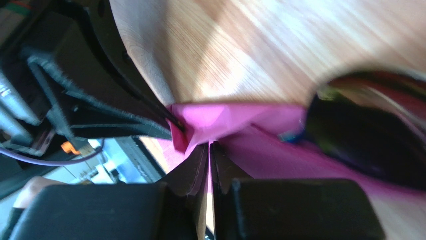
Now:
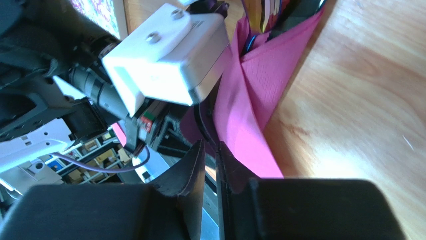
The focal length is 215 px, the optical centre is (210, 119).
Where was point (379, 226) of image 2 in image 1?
on the gripper
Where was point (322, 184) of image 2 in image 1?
on the gripper
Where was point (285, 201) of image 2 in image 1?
on the gripper
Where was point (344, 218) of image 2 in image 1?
on the gripper
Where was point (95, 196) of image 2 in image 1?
on the gripper
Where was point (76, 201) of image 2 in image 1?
on the gripper
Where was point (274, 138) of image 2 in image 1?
hidden
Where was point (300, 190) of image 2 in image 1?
on the gripper
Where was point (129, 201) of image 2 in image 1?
on the gripper
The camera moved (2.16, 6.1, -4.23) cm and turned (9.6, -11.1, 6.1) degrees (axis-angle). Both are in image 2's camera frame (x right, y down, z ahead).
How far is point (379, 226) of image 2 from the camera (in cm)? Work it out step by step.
Same point in image 1: it moves with the camera, so can't triangulate
Depth by eye ~ 2.9 cm
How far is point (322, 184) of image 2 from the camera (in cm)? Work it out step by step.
Same point in image 1: it moves with the camera, so can't triangulate
Depth by eye ~ 3.3 cm
